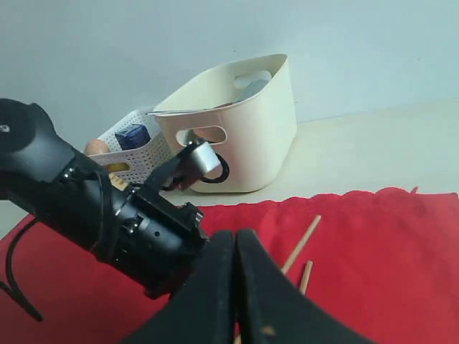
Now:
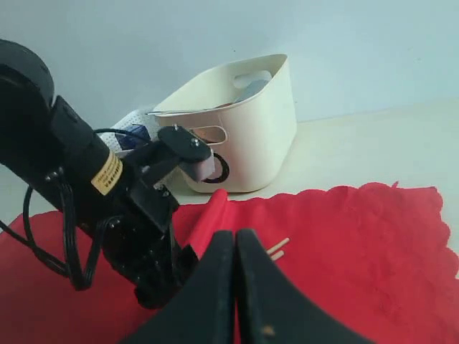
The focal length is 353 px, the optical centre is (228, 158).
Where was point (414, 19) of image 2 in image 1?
[414, 19]
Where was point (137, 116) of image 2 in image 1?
[137, 116]
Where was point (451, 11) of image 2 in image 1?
[451, 11]
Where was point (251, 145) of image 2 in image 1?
[251, 145]
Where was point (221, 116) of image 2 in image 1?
[221, 116]
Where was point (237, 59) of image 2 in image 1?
[237, 59]
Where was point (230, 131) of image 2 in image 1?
[230, 131]
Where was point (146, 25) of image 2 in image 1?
[146, 25]
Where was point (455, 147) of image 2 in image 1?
out of view
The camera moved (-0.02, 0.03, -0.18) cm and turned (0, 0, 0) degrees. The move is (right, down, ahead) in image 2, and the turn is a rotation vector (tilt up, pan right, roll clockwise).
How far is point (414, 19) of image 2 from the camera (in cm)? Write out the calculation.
Same point in image 1: (414, 19)
Lens distortion: small
With the camera's turn undone = (414, 19) rotated by (0, 0, 0) degrees = (414, 19)
Disparity in x = 414 − 414 = 0 px, too small to triangulate
Depth ≈ 55.7 cm
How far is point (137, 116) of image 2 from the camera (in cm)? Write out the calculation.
Same point in image 1: (137, 116)
Lens distortion: small
With the camera's turn undone = (137, 116) rotated by (0, 0, 0) degrees = (137, 116)
Disparity in x = 137 − 137 = 0 px, too small to triangulate
Depth ≈ 75.4 cm
